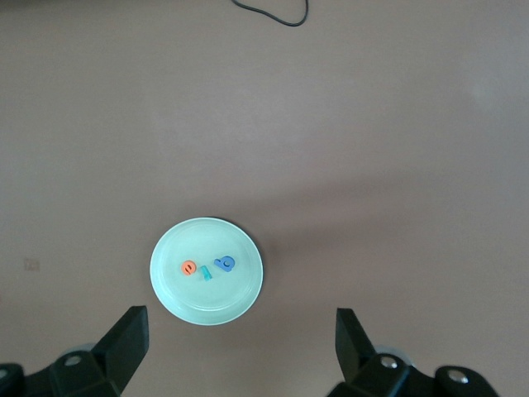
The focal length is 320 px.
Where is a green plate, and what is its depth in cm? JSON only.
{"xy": [207, 305], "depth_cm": 58.9}
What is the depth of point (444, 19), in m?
0.516
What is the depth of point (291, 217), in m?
0.568
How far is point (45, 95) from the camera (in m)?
0.542
